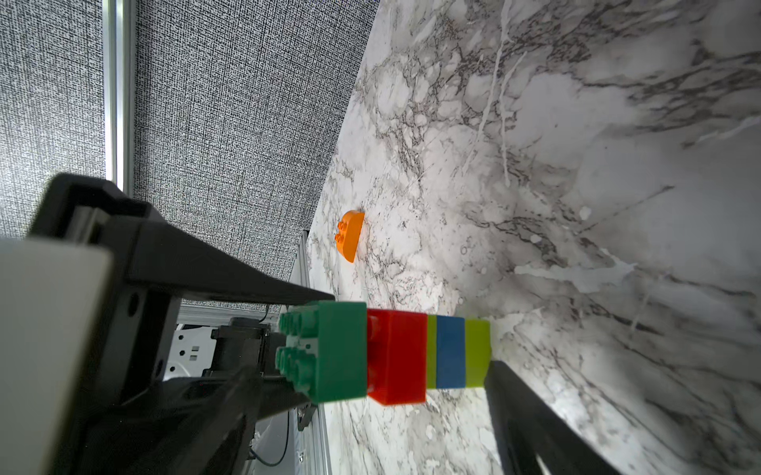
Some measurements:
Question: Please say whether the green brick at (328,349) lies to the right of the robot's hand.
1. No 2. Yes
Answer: 1

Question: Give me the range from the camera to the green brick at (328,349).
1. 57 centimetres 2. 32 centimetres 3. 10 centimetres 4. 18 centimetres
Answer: 3

